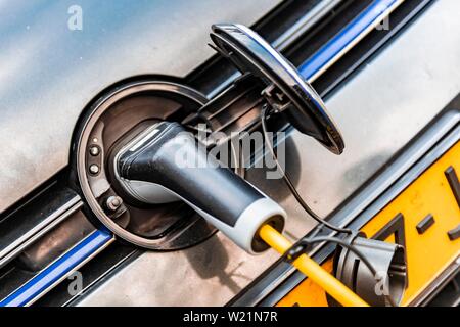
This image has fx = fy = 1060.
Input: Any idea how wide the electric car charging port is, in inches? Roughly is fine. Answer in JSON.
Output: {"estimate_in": 6}
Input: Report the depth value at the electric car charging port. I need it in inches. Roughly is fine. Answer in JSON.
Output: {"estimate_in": 37}
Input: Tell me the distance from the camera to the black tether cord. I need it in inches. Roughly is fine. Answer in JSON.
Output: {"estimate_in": 32}
